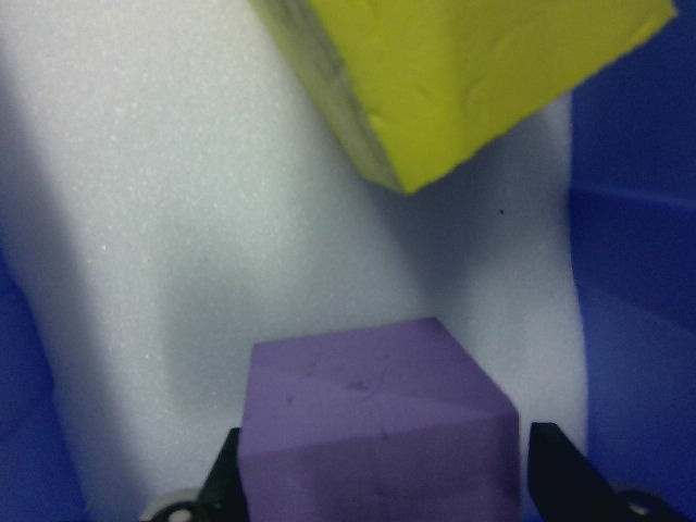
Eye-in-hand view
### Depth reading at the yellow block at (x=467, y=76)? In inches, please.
3.5 inches

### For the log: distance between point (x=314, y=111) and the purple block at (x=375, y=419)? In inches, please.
3.4 inches

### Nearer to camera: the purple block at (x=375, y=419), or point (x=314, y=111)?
the purple block at (x=375, y=419)

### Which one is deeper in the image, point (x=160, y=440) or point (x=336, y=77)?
point (x=160, y=440)

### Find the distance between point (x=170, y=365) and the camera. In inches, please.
6.1 inches

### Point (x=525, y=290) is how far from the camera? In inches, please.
6.6 inches

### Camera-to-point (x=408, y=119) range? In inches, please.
3.5 inches

